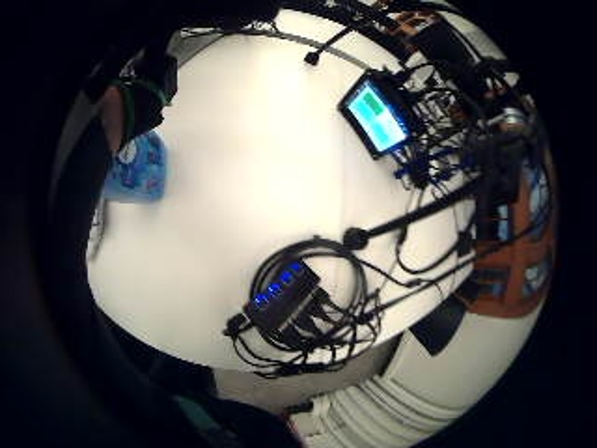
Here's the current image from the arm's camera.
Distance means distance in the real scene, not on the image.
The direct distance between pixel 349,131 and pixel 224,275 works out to twelve inches.
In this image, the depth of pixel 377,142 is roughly eight inches.
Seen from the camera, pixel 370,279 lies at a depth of eight inches.
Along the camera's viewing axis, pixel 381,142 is eight inches out.
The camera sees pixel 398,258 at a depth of eight inches.
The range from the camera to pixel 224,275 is six inches.
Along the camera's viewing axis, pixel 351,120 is eight inches out.
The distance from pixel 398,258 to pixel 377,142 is eight inches.
